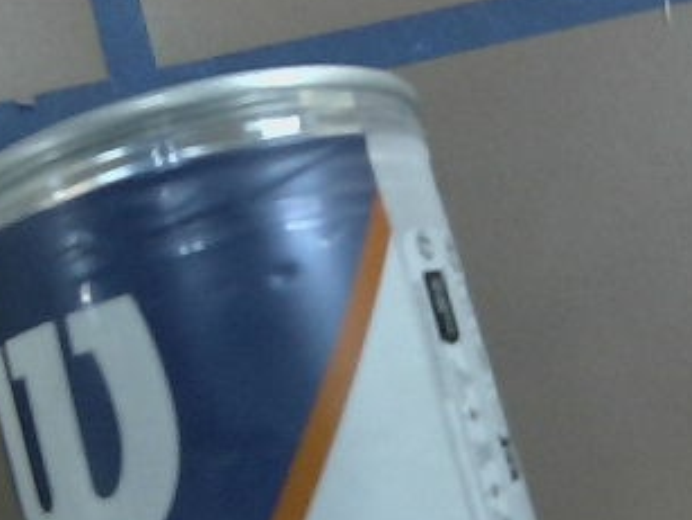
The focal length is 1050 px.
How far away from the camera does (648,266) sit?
21.4 centimetres

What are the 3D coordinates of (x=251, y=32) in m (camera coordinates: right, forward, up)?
(-0.019, 0.211, 0.045)

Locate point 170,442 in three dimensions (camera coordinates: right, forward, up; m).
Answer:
(-0.020, 0.120, -0.021)

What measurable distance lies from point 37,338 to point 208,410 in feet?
0.075

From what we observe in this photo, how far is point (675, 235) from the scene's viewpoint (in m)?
0.216

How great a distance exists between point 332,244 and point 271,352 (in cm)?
1.6

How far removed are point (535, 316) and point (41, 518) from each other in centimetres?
11.4

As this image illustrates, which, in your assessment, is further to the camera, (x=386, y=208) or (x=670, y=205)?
(x=670, y=205)

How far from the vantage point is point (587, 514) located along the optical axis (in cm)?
20.3

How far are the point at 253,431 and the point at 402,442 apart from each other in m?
0.019

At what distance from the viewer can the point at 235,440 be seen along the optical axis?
0.397 ft

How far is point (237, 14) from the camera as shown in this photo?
21.1 centimetres

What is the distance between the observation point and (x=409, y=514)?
12.6 cm

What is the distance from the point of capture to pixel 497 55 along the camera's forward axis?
0.218 m

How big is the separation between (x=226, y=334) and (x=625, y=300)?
113mm

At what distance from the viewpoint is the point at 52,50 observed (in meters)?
0.204

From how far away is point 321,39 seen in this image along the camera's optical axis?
0.213 metres

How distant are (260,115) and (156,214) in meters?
0.018

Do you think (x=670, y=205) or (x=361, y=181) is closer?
(x=361, y=181)

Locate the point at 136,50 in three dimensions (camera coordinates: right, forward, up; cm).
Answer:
(-4.2, 20.7, 4.1)

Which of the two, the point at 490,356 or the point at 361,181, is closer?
the point at 361,181
